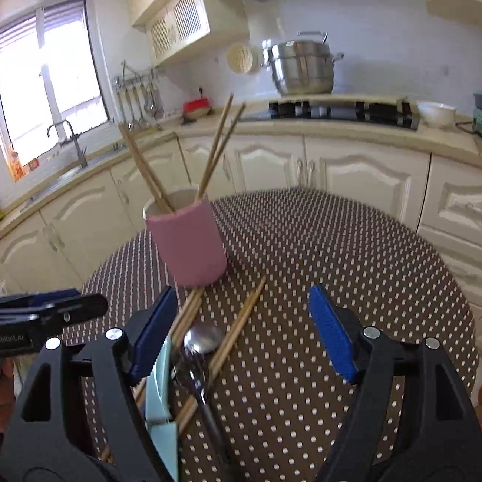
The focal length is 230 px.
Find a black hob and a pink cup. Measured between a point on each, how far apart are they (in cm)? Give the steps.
Black hob: at (382, 114), depth ≈ 63.1 cm
Pink cup: at (187, 236), depth ≈ 24.4 cm
Offset in the image plane ≈ 69.8 cm
Depth offset = 63.1 - 24.4 = 38.7 cm
Total distance = √(offset in the image plane² + depth offset²) = √(69.8² + 38.7²) = 79.8 cm
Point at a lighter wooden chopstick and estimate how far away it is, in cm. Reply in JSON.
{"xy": [185, 415], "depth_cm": 14.5}
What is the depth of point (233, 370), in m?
0.185
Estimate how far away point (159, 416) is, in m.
0.137
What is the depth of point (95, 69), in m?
1.156
